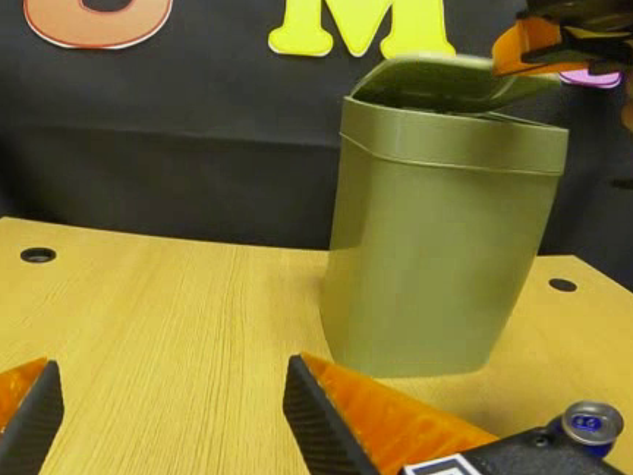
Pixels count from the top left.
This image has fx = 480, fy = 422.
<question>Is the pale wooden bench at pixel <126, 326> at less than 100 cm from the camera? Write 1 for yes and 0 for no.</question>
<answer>1</answer>
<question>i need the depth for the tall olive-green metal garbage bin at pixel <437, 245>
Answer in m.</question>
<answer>0.418 m</answer>
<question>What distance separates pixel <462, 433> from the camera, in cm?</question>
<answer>11.2 cm</answer>
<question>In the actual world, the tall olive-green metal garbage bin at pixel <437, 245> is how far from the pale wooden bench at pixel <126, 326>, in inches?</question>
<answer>13.3 in</answer>
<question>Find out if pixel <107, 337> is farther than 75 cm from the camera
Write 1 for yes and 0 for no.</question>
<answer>0</answer>
